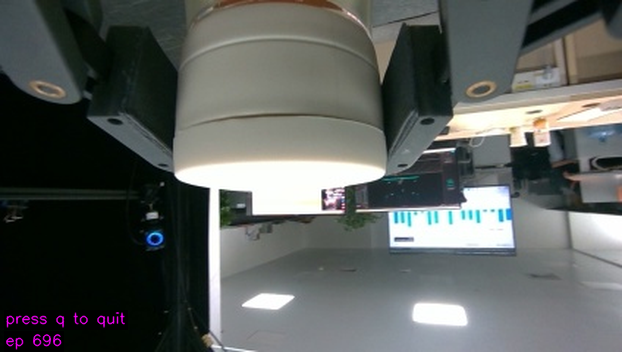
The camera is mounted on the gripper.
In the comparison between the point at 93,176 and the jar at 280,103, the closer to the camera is the jar at 280,103.
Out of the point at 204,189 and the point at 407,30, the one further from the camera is the point at 204,189.
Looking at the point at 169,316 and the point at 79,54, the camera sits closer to the point at 79,54.
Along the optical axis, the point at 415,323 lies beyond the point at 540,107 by 1.859 metres.
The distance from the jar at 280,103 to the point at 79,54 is 0.039 metres.
